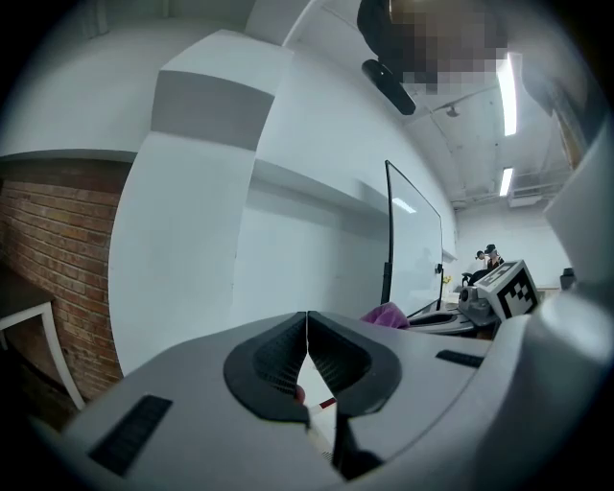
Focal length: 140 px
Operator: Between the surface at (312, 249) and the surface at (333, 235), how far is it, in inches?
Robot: Just about 6.5 inches.
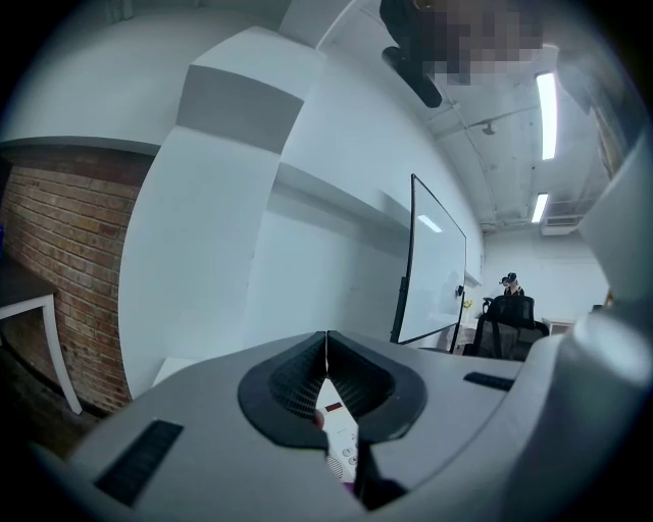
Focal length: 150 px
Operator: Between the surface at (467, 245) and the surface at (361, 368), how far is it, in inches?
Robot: Just about 128.0 inches.
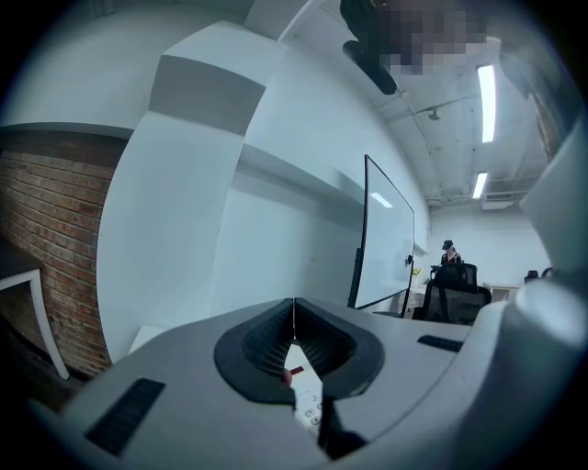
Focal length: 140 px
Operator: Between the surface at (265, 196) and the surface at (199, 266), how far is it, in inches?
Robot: Just about 17.8 inches.
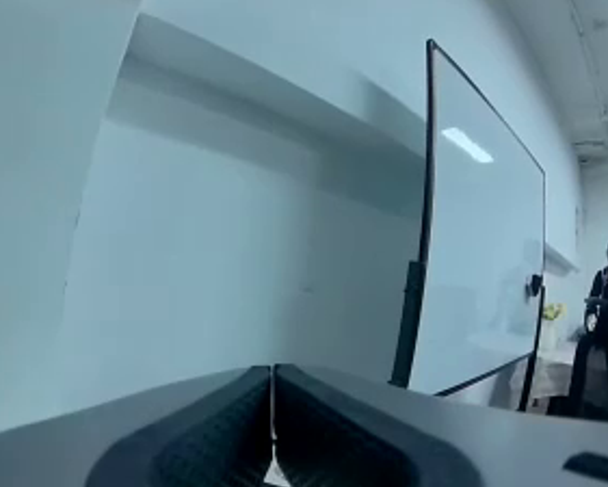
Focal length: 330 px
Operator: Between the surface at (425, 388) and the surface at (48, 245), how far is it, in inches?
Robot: Just about 32.5 inches.
